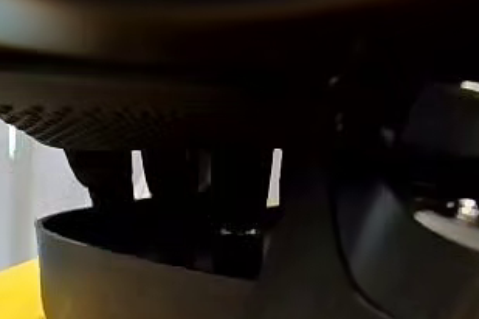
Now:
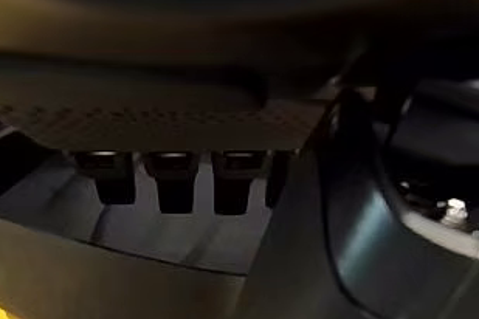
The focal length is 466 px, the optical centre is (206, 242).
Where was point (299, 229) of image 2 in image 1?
on the gripper
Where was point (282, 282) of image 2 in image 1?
on the gripper
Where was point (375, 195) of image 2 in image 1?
on the gripper
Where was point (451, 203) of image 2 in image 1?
on the gripper
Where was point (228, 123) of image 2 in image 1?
on the gripper
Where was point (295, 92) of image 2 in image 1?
on the gripper
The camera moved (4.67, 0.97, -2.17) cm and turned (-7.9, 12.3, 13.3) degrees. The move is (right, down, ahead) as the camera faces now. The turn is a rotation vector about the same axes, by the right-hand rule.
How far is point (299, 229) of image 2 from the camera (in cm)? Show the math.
Same point in image 1: it moves with the camera, so can't triangulate
Depth by eye ~ 6.0 cm
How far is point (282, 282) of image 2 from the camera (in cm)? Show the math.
Same point in image 1: it moves with the camera, so can't triangulate
Depth by eye ~ 6.3 cm
